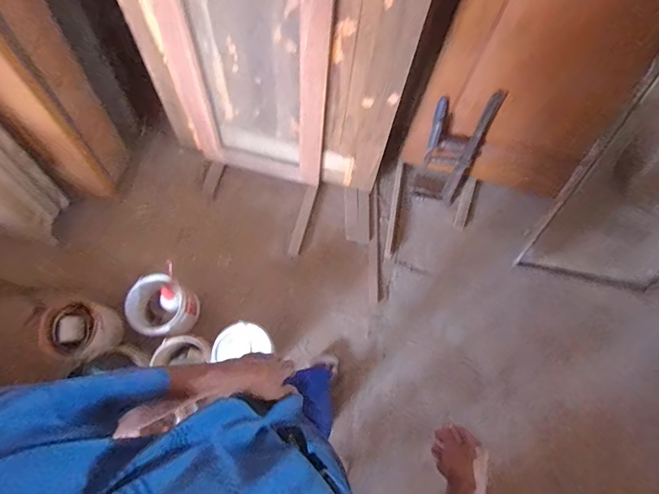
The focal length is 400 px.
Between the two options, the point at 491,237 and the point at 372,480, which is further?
the point at 491,237

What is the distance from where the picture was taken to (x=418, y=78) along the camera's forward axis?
1250mm

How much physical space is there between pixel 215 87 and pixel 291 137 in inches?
11.09

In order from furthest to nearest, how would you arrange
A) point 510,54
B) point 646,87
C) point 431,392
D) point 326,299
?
1. point 326,299
2. point 431,392
3. point 510,54
4. point 646,87

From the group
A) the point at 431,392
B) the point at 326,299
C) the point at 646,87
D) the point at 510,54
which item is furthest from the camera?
the point at 326,299

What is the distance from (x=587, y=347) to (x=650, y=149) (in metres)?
0.793

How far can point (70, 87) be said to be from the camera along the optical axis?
128.8cm

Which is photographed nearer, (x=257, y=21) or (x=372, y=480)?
(x=257, y=21)

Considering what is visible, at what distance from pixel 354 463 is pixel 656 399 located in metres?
1.110

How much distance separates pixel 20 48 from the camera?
112.0cm

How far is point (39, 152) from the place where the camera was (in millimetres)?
1330

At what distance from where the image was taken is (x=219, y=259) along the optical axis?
4.813 feet

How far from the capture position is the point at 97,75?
1.347 metres

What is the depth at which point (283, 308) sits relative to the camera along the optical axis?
143.1 cm

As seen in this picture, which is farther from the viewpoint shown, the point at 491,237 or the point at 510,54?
the point at 491,237

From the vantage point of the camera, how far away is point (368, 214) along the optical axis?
5.011 ft

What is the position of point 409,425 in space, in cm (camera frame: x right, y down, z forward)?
(25.7, 57.6, 128.2)

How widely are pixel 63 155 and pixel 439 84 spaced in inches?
50.39

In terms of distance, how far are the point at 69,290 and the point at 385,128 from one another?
4.138 ft

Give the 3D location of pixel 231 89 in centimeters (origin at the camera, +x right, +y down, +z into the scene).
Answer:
(-30.4, -48.8, 123.2)

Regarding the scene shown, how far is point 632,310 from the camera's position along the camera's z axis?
146.0cm

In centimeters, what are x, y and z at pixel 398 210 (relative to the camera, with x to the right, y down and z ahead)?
(27.1, -14.1, 155.6)

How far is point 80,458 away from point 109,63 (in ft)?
4.776
